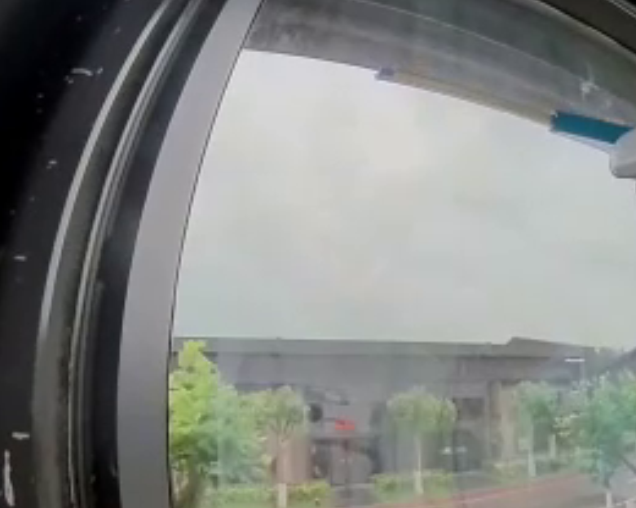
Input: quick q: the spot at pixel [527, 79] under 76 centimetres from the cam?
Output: yes
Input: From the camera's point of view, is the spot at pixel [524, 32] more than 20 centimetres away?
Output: yes
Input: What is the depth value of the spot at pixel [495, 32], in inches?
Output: 12.8 inches
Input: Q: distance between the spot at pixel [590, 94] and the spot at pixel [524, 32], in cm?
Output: 9.2 centimetres
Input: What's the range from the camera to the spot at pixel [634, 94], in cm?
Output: 32.0 centimetres
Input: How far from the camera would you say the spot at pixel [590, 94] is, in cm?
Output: 31.2 centimetres
